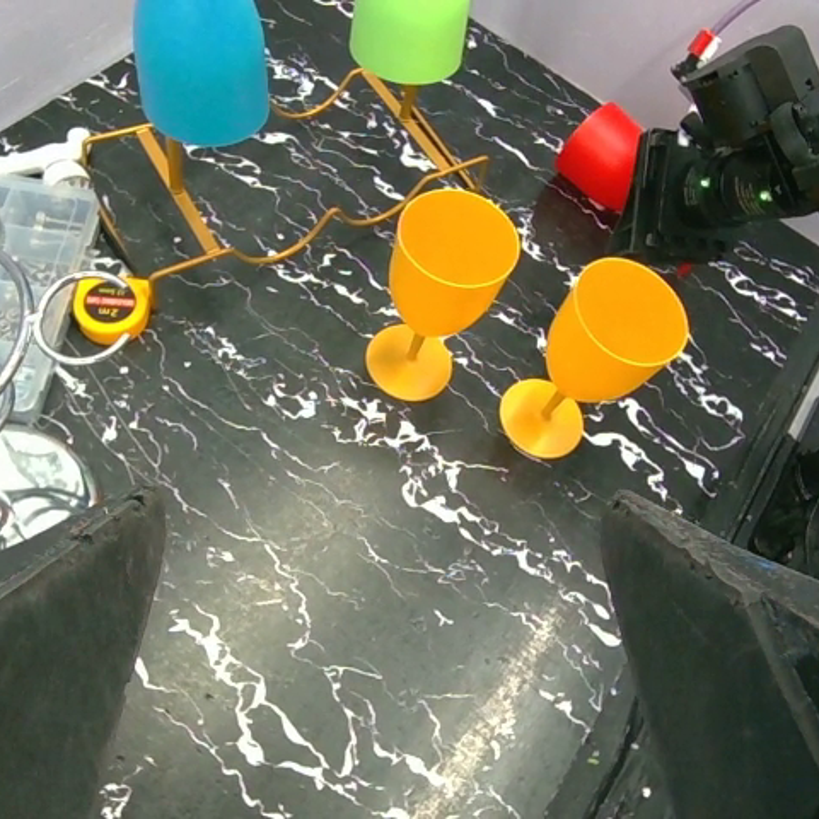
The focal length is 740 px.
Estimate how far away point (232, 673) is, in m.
0.50
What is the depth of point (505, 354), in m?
0.66
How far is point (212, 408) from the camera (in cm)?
58.4
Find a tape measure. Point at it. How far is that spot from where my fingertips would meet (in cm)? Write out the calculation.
Where the fingertips would meet: pixel (379, 504), depth ~ 14.9 cm
Tape measure: pixel (110, 307), depth ~ 58.1 cm
Ahead = object depth - fingertip depth = 58.1 - 14.9 = 43.2 cm
Right of the fingertips ~ -21.9 cm
Down from the fingertips ~ -10.4 cm
Distance = sqrt(ahead**2 + right**2 + down**2) = sqrt(43.2**2 + (-21.9)**2 + (-10.4)**2) = 49.5 cm
